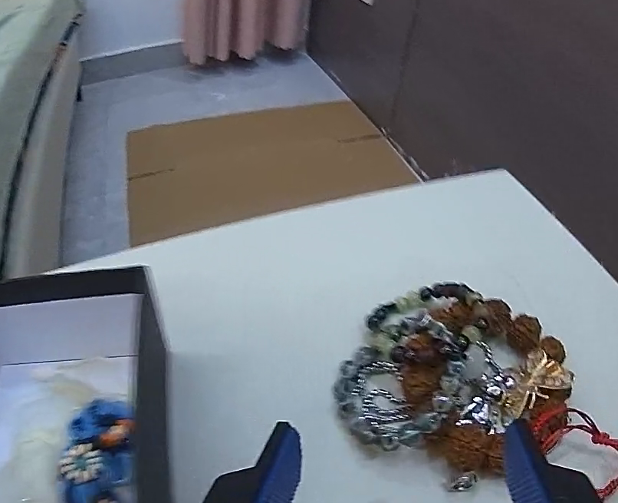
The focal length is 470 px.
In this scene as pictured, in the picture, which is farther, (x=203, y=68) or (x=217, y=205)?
(x=203, y=68)

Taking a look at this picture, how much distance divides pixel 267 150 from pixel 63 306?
1.039 m

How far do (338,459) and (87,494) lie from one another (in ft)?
0.345

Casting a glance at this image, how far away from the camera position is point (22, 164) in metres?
0.647

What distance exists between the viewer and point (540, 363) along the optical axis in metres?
0.203

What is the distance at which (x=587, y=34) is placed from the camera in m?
0.586

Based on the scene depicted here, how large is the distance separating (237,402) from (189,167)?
999mm

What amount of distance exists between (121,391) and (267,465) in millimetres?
136

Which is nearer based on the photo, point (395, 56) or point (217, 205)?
point (217, 205)

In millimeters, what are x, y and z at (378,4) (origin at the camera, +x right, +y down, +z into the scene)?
(158, -680, 1161)

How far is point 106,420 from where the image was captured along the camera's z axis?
0.168 m

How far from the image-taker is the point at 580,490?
0.071 m

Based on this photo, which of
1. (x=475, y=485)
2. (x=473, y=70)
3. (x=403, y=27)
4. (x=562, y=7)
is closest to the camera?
(x=475, y=485)

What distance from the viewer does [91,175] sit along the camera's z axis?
1.104 metres

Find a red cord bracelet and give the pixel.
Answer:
(591, 442)

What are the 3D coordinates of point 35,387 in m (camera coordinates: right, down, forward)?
(-0.138, 0.060, 0.198)

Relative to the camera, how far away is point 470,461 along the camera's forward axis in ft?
0.565

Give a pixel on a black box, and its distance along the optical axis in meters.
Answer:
(39, 404), 0.191 meters

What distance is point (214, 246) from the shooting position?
0.911 feet
